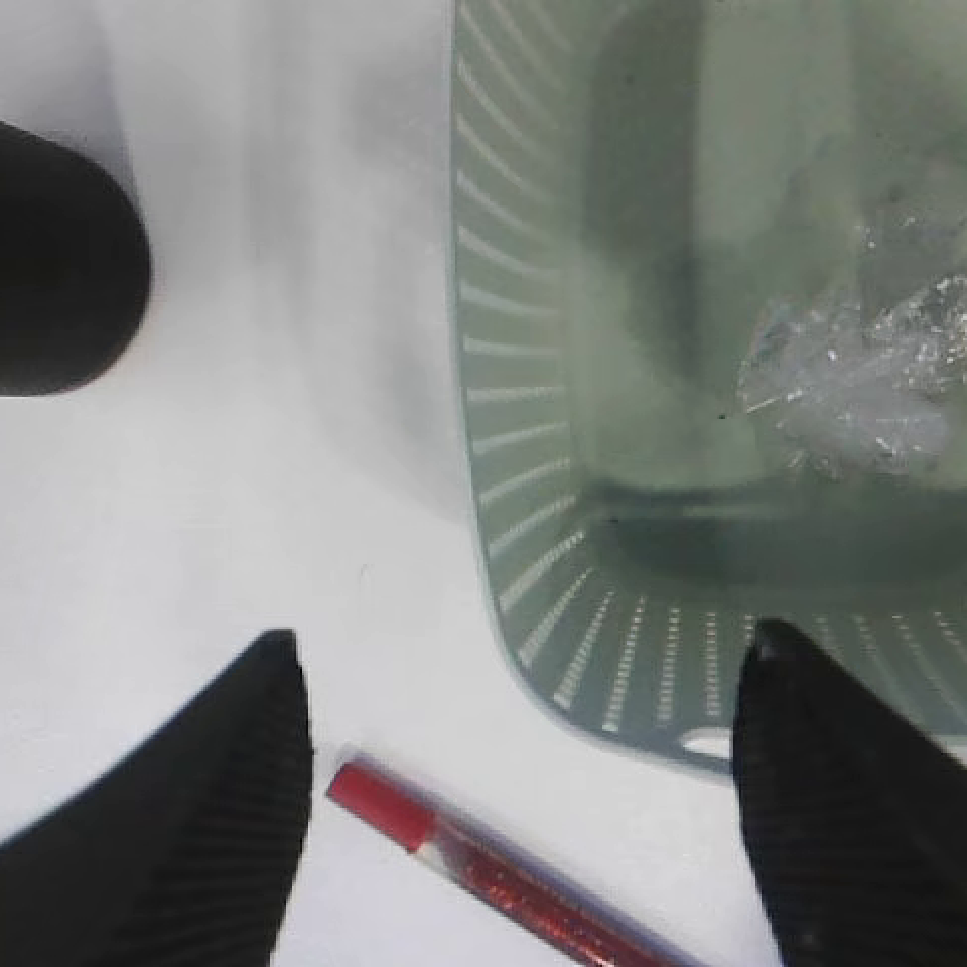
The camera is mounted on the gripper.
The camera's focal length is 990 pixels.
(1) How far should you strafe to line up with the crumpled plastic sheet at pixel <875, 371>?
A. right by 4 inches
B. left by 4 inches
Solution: A. right by 4 inches
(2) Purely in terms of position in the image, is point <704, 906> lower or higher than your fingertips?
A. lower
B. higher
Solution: A. lower
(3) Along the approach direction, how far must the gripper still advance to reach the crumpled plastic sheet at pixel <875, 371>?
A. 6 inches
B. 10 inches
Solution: A. 6 inches
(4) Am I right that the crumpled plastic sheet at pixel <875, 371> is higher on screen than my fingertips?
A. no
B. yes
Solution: B. yes
